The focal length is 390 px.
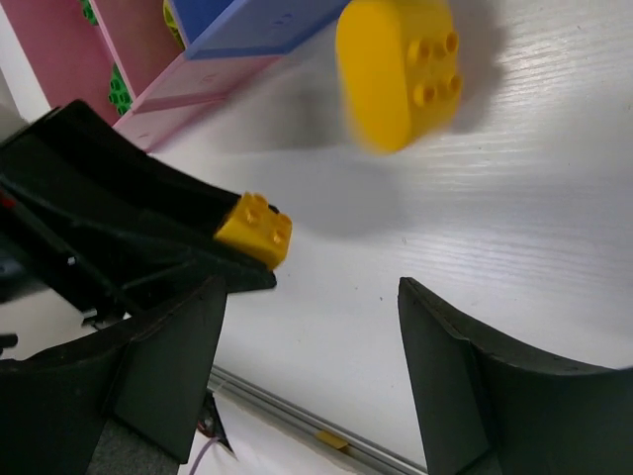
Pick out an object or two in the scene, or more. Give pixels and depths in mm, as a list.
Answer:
- larger rounded yellow lego (401, 72): 154 mm
- violet-blue bin (268, 30): 201 mm

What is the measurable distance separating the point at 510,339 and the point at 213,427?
0.56 metres

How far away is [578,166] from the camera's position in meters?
0.17

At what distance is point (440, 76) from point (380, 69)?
2.6 centimetres

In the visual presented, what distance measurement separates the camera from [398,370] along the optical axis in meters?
0.29

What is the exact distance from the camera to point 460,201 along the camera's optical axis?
210 mm

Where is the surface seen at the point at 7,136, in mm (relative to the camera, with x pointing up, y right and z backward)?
(44, -142, -172)

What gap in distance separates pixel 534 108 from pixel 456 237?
77mm

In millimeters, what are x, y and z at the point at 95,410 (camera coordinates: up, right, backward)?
(-31, -40, -67)

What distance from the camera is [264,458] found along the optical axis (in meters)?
0.49

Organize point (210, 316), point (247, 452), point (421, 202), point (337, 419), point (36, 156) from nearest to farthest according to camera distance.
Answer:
1. point (210, 316)
2. point (36, 156)
3. point (421, 202)
4. point (337, 419)
5. point (247, 452)

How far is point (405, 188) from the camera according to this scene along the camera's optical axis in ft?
0.75

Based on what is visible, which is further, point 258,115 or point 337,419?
point 337,419

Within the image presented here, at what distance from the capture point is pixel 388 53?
154mm

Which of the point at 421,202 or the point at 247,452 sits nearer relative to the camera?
the point at 421,202

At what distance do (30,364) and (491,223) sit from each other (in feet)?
0.65

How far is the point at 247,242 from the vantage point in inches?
7.04

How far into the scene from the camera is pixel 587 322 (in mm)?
190
